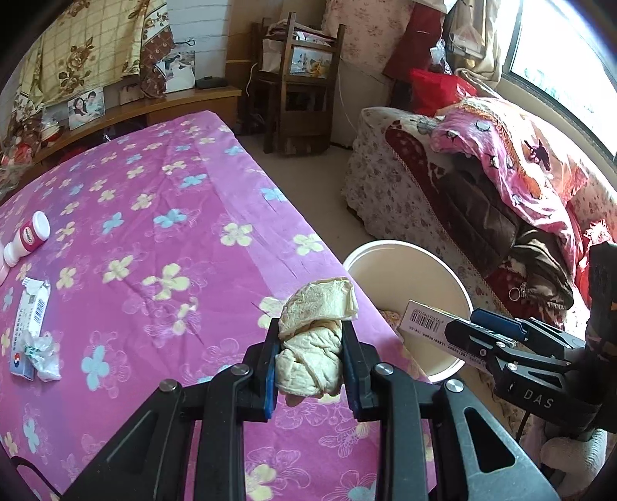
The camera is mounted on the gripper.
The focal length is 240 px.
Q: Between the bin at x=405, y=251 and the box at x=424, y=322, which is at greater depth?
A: The bin
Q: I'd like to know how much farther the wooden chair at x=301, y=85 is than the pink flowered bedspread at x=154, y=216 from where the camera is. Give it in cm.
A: About 82.3 centimeters
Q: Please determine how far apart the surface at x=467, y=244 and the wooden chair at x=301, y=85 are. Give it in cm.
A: About 122.1 centimeters
